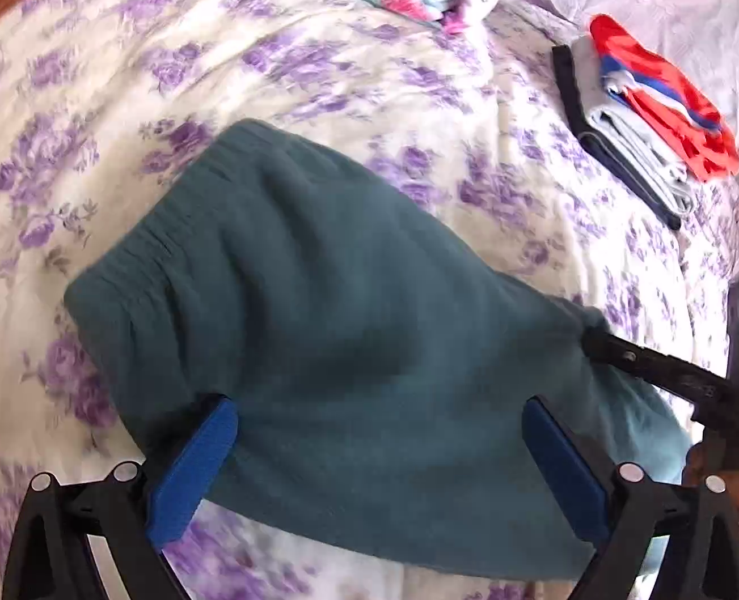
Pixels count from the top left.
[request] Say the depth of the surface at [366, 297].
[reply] Depth: 11.7cm.
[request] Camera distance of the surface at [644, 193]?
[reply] Looks like 32.8cm.
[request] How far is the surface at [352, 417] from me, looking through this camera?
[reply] About 11.2cm from the camera.
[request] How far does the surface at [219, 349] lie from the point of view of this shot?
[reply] The depth is 9.5cm.
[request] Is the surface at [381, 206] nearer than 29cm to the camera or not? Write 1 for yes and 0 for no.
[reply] 1
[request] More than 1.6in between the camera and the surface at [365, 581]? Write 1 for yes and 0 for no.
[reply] 1
